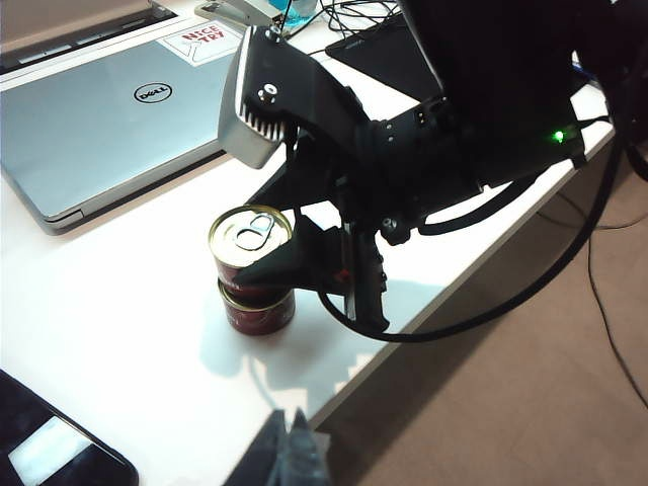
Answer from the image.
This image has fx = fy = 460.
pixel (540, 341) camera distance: 109 centimetres
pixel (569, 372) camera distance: 104 centimetres
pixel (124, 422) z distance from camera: 29 centimetres
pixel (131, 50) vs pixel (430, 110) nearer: pixel (430, 110)
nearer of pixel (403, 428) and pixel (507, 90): pixel (507, 90)
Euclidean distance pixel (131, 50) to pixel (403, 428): 82 centimetres
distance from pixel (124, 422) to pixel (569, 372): 102 centimetres
